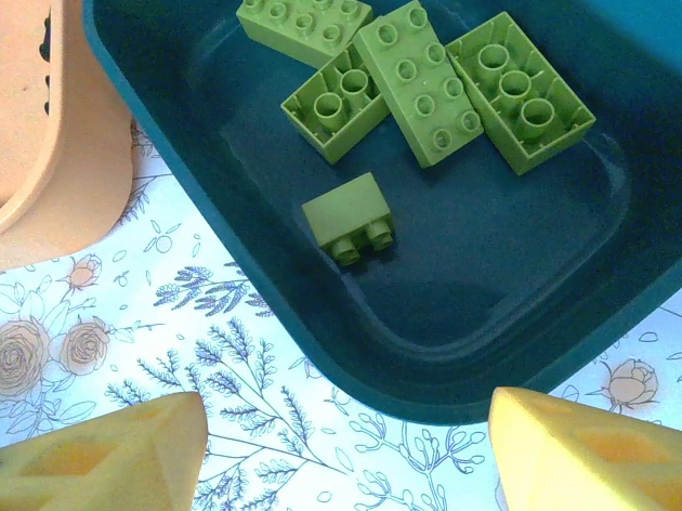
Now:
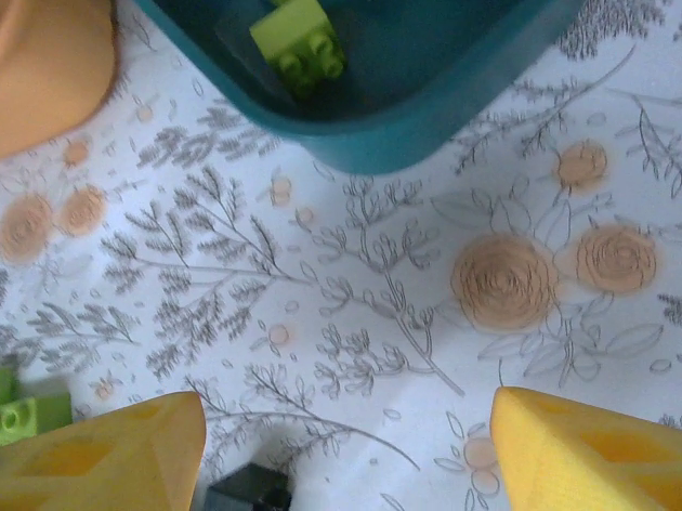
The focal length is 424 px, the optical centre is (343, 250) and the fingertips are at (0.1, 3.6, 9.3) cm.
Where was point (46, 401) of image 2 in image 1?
out of view
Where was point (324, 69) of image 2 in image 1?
[373, 245]
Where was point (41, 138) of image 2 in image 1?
[45, 257]
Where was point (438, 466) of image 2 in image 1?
out of view
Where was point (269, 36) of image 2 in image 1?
[323, 217]
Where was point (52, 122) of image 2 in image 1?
[61, 245]
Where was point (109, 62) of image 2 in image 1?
[128, 181]
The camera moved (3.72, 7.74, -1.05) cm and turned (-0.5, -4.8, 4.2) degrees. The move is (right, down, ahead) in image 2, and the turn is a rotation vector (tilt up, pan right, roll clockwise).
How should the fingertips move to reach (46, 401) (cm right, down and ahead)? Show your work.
Same point in image 1: out of view, so can't triangulate
Estimated depth ~ 19.9 cm
Right of the camera ~ -14.2 cm
Down from the camera ~ 7.2 cm
Offset = (right, down, depth) - fingertips = (-14.2, 7.2, 19.9) - (0.1, 3.6, 9.3) = (-14.3, 3.6, 10.6) cm
Between the fingers? no
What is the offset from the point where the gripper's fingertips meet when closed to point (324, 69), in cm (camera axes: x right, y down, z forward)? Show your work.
Same point in image 1: (373, 245)
Lens distortion: small
Corrected for the turn = (373, 245) rotated by (0.5, 4.8, -4.2) degrees = (408, 238)
Parallax in y = 238 - 69 = 169 px
Pixels from centre = 238 - 250 = -12 px
Depth = (focal length * move down - pixels from centre * move ahead) / parallax = (424 * 7.74 - (-12) * (-1.05)) / 169 = (3281.76 - 12.6) / 169 = 3269.16 / 169 = 19.3 cm
Right of the camera = (x - centre x) * depth / focal length = (324 - 343) * 19.3 / 424 = -0.9 cm
Down from the camera = (y - centre y) * depth / focal length = (69 - 250) * 19.3 / 424 = -8.2 cm
Offset = (right, down, depth) - fingertips = (-0.9, -8.2, 19.3) - (0.1, 3.6, 9.3) = (-1.0, -11.8, 10.0) cm
Between the fingers? no
